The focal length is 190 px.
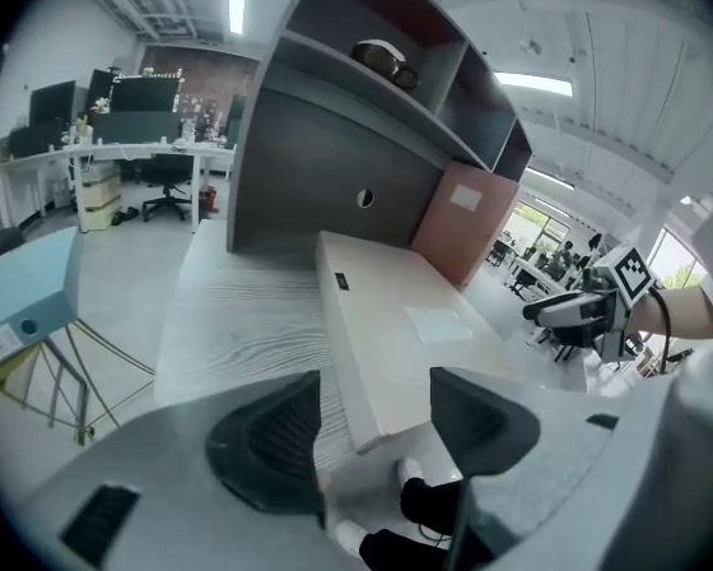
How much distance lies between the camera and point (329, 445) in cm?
13.9

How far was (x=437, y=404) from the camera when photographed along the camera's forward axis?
0.081 meters

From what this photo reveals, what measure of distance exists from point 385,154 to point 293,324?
45.6 centimetres

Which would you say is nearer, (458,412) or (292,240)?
(458,412)

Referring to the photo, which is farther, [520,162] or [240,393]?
[520,162]

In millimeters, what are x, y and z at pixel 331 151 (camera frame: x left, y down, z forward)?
(60, -300, 376)

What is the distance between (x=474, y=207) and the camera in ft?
1.496

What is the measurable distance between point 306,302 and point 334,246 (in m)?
0.104

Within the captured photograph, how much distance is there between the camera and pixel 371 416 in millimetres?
117

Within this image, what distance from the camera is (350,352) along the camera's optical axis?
6.23 inches

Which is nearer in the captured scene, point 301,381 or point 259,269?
point 301,381

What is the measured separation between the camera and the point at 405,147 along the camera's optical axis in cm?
42.6

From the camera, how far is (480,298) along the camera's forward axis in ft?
1.615

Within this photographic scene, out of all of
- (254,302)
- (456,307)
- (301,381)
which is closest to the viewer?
(301,381)

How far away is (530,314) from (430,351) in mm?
217

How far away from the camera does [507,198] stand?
0.376 metres

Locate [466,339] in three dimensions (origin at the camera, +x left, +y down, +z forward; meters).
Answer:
(-0.135, 0.069, 0.212)

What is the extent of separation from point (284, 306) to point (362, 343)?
5.30 inches

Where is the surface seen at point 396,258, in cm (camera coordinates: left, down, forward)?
(-7.7, -5.3, 36.1)

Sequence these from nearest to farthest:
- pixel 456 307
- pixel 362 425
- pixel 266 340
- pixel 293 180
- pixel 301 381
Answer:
pixel 301 381
pixel 362 425
pixel 266 340
pixel 456 307
pixel 293 180

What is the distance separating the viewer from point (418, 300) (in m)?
0.252

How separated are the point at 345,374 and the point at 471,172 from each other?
594 mm

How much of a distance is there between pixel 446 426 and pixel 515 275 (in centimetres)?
358.7
